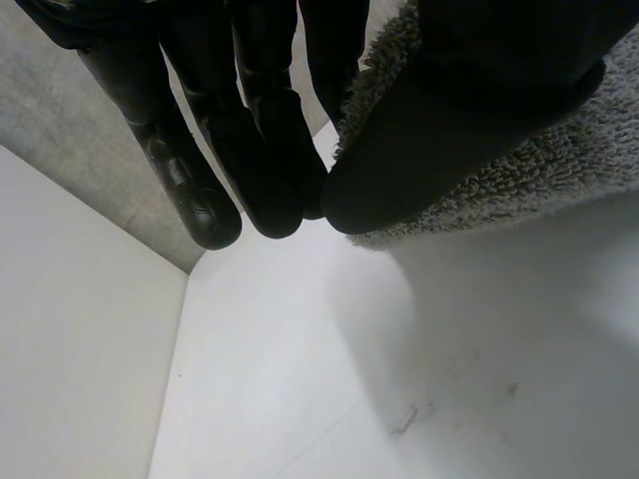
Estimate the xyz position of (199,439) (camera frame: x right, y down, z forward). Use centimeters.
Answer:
(-10.5, 17.1, 33.8)

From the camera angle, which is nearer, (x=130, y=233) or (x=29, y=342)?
(x=29, y=342)

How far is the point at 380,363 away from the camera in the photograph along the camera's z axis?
0.228 m

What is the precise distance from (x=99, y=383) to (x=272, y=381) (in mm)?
229

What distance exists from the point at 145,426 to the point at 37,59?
548mm

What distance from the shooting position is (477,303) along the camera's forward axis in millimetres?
202

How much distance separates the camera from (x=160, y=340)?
1.751ft

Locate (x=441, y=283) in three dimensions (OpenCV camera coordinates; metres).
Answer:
(0.071, 0.024, 0.230)

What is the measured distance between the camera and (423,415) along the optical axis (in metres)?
0.185

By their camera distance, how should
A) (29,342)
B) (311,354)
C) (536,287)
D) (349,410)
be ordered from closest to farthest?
(536,287)
(349,410)
(311,354)
(29,342)

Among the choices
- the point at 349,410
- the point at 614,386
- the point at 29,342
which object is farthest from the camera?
the point at 29,342

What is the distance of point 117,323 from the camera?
50.1 cm

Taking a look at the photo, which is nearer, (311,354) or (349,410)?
(349,410)

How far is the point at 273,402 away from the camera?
0.287 meters

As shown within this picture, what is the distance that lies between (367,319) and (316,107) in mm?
510

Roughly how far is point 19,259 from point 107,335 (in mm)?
137

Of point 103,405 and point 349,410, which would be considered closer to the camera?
point 349,410

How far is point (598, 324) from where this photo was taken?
0.153 m

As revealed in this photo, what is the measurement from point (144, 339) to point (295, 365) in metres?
0.307

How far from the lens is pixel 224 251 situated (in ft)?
2.159

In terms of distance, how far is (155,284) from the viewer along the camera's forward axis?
2.069ft

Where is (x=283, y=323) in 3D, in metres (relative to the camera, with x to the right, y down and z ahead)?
(-0.033, 0.072, 0.350)

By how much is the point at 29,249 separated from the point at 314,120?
1.526 feet
